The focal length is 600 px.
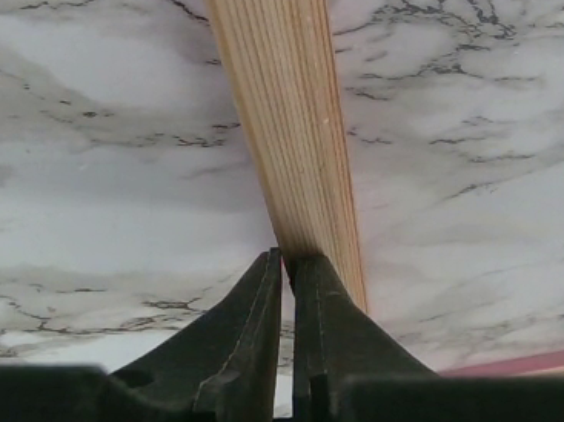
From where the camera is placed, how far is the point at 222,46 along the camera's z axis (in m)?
0.11

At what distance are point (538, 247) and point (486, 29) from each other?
0.09m

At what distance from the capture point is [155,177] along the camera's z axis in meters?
0.15

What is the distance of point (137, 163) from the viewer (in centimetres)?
14.7

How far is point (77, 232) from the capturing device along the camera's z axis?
0.543ft

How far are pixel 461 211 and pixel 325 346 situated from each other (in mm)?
96

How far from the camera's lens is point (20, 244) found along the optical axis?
0.551 ft

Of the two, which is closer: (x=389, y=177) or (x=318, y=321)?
(x=318, y=321)

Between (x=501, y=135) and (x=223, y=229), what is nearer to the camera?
(x=501, y=135)

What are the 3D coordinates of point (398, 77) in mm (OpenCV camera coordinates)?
(26, -30, 132)

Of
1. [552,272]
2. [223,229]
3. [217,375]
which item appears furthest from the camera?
[552,272]

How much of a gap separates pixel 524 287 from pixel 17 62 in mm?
169

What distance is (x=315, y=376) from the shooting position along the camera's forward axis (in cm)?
7.5

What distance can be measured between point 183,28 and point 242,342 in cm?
6.5

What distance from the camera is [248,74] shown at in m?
0.11

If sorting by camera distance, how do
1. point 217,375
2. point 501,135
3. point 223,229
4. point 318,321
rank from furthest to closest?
point 223,229
point 501,135
point 318,321
point 217,375

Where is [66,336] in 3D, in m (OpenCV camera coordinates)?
(-0.071, 0.042, 0.205)

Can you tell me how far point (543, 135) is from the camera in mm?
148

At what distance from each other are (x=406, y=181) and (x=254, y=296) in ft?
0.22

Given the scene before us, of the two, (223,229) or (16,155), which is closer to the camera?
(16,155)

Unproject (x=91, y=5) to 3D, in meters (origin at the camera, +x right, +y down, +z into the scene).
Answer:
(-0.036, -0.039, 0.115)

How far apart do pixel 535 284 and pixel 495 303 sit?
0.051 feet

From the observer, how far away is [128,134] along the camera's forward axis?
14.0 cm
